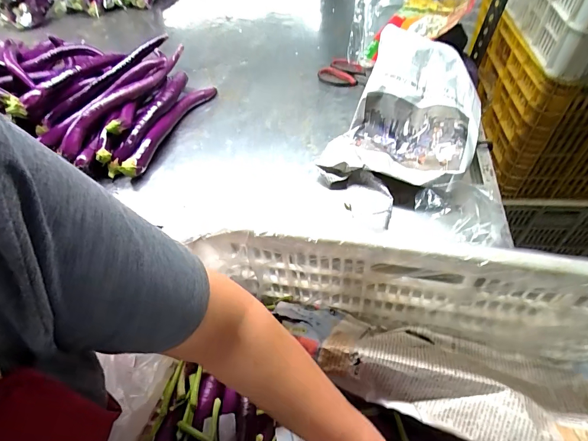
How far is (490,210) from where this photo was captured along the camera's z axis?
0.454 m

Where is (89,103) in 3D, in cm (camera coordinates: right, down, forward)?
(-37.3, -21.3, 63.3)

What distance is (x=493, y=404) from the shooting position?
38.2 cm

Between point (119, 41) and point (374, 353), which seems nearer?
point (374, 353)

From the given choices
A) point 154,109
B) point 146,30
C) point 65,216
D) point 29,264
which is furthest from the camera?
point 146,30

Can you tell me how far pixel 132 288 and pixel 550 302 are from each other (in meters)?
0.425

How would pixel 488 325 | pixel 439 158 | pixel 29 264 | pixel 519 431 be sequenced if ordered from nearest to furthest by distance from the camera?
pixel 29 264 < pixel 519 431 < pixel 488 325 < pixel 439 158

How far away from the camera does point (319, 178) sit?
57.8 centimetres

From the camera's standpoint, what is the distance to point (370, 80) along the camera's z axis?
591 mm

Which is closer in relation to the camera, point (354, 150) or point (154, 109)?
point (354, 150)

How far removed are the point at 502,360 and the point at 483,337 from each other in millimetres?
36

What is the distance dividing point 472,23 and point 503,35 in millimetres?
272

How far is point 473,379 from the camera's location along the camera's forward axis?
39.3 cm

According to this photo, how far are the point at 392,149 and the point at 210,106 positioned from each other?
41.2cm

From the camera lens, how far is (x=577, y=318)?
15.32 inches

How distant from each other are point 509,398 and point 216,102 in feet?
2.357

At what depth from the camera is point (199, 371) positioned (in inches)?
17.69

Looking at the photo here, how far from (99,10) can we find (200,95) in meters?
0.701

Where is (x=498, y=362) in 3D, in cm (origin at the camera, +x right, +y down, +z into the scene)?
(27.1, 18.8, 46.0)

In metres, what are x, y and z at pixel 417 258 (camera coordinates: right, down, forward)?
(0.134, 0.040, 0.375)

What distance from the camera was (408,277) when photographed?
41.6cm

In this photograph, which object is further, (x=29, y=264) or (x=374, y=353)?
(x=374, y=353)

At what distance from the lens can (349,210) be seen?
1.746 ft
